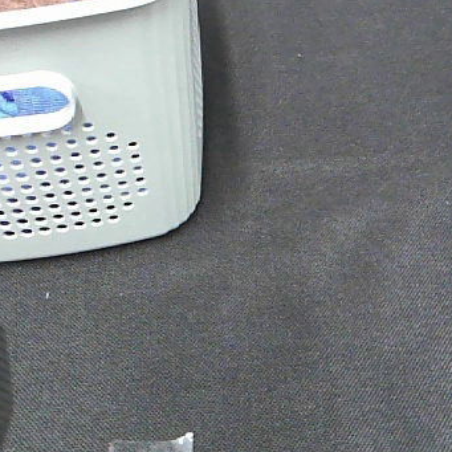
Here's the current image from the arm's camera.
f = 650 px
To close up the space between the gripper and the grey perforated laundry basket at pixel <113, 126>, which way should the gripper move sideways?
Left.
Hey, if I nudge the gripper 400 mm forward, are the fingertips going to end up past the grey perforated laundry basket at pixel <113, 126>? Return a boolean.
True
